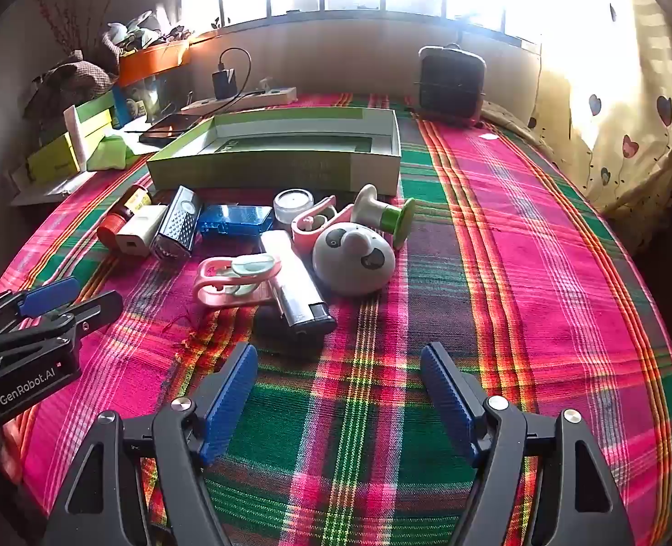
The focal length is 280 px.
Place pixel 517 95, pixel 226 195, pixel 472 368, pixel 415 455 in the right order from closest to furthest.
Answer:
pixel 415 455, pixel 472 368, pixel 226 195, pixel 517 95

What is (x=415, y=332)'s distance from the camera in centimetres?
12.9

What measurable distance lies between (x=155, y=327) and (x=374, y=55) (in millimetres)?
657

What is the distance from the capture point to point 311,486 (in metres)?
0.082

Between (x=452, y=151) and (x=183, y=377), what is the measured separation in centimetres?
33.9

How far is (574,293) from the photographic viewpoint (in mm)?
141

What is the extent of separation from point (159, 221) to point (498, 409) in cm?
22.4

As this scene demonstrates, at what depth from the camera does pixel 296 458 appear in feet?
0.295

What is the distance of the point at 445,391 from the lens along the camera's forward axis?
0.276 feet

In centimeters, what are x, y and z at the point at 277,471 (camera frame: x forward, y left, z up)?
(8.6, 2.2, -7.6)

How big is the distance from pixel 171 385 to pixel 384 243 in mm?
131

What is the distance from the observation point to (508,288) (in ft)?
0.479

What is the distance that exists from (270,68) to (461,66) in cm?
46.4

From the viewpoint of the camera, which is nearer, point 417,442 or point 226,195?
point 417,442

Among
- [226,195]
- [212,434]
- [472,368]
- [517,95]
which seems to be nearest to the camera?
[212,434]

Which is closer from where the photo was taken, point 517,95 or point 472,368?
point 472,368

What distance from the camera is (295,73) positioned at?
549 mm

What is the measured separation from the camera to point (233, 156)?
0.670ft

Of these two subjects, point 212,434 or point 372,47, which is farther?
point 372,47

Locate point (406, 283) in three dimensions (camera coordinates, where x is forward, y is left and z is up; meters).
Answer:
(0.152, -0.039, -0.006)

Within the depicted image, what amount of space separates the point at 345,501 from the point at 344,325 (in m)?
0.081

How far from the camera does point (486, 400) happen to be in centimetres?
6.9

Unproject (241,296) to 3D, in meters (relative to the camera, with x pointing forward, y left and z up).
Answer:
(0.141, 0.049, -0.012)
